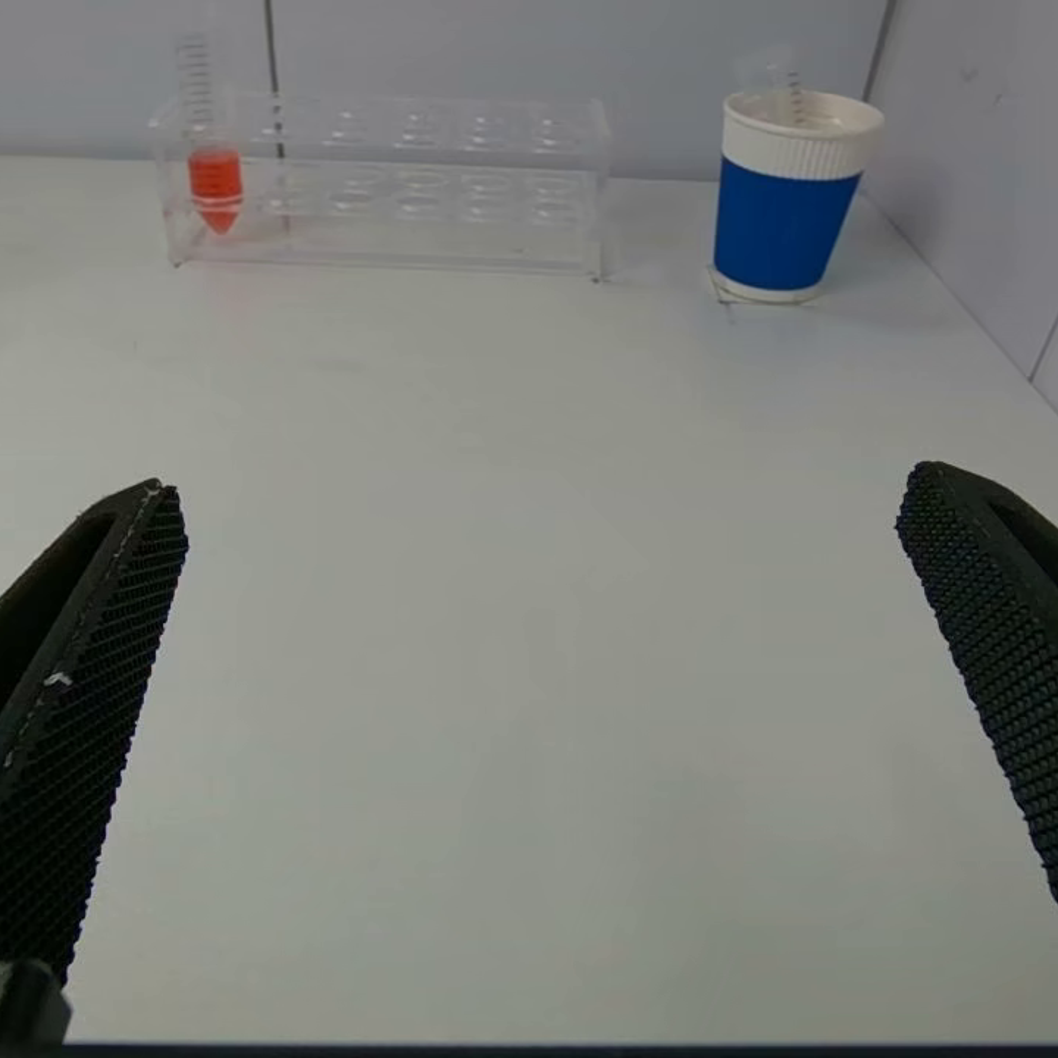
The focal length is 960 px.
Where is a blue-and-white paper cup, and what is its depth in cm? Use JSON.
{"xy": [791, 163], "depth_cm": 45.2}
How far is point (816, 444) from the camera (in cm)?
39.9
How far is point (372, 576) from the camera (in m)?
0.325
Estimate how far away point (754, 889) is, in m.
0.237
